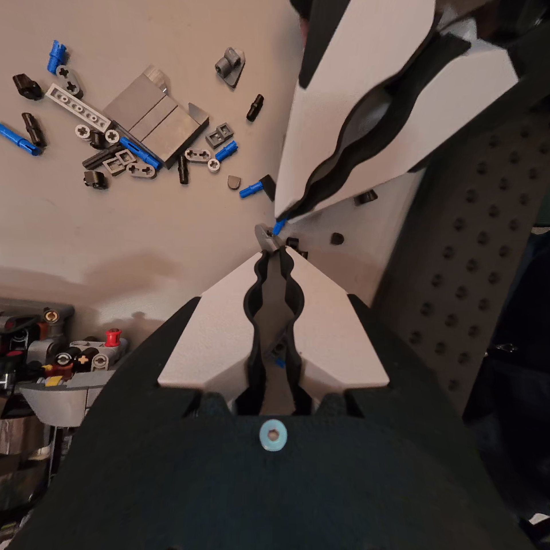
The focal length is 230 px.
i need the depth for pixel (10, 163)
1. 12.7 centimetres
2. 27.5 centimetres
1

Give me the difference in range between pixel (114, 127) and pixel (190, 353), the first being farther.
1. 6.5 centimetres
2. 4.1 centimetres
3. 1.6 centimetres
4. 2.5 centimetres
1

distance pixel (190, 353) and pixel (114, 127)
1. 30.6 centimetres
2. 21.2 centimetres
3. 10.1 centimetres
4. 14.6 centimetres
4

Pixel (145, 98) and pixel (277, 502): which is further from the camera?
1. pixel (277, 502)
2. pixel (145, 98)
2

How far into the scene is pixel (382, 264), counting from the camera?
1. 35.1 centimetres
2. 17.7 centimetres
2

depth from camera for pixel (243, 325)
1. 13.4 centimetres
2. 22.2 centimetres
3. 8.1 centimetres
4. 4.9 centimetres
3

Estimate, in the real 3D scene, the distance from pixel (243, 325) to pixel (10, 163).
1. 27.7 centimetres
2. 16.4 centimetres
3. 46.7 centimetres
2

